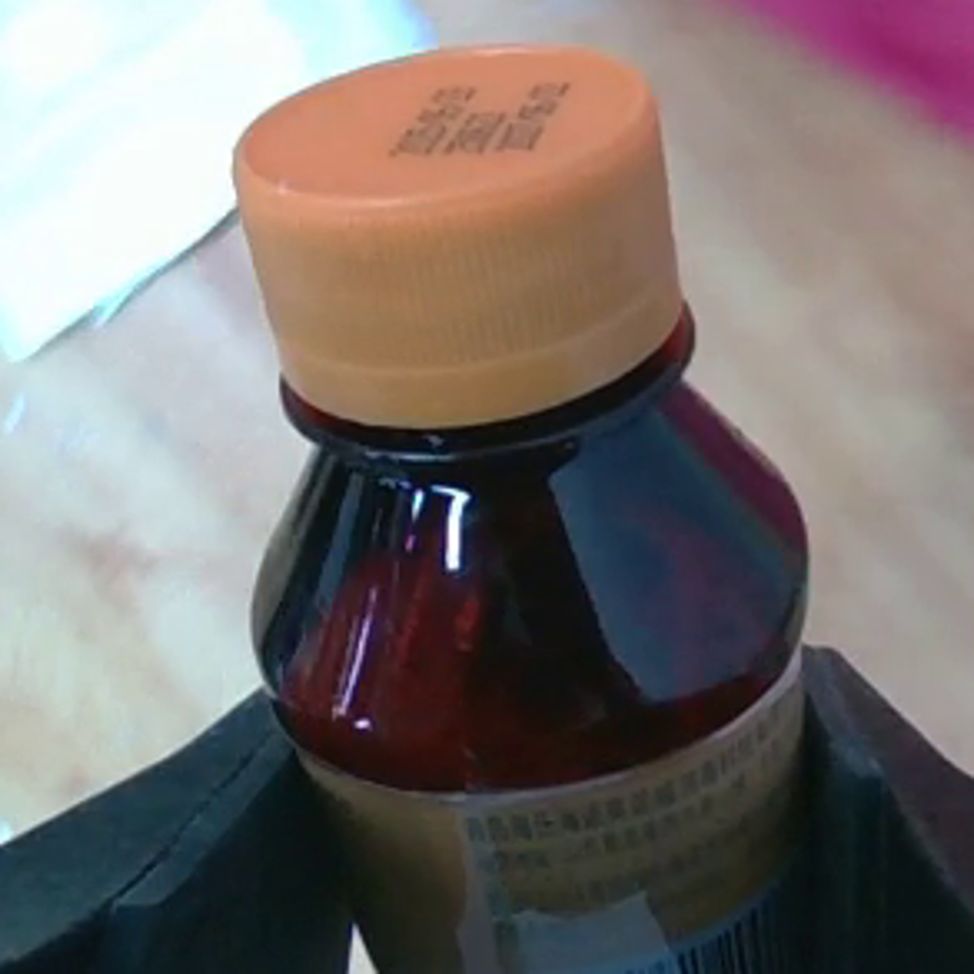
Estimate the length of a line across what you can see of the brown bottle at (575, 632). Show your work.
Actual size: about 4.1 cm
Edges: (258, 644), (802, 624)
Apparent size = sqrt((802 - 258)^2 + (644 - 624)^2) = 544 px
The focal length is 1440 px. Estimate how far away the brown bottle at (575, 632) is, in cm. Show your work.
Depth = focal length * actual size / apparent size = 1440 * 4.1 / 544 = 10.9 cm
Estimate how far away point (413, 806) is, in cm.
10.3
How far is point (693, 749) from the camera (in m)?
0.103
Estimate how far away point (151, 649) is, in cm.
30.9
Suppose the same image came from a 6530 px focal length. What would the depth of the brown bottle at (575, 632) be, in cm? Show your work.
Depth = focal length * actual size / apparent size = 6530 * 4.1 / 544 = 49.2 cm
